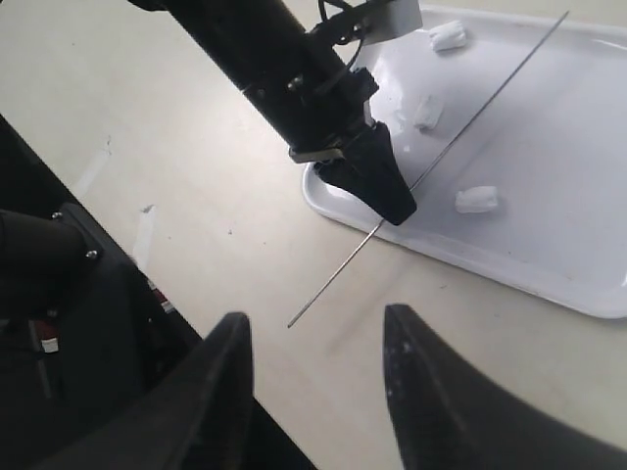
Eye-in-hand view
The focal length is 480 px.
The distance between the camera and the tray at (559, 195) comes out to 0.34 m.
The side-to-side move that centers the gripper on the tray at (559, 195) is 0.17 m to the right.
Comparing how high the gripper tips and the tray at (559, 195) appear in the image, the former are lower.
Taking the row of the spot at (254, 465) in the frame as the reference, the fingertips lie above it.
